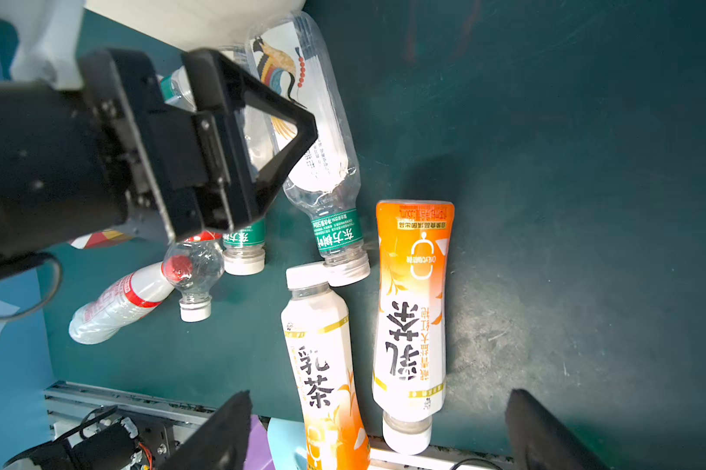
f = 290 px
Which way must the bottle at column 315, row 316 move, left or right in the image, to line up with the gripper? Format: JSON
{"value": "right"}
Would the gripper's straight-line trajectory pass within 0.02 m of the green label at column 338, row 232? Format: JSON
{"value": false}
vertically in the picture, does the green label go down or up to reach the bottle? Format: JSON
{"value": "down"}
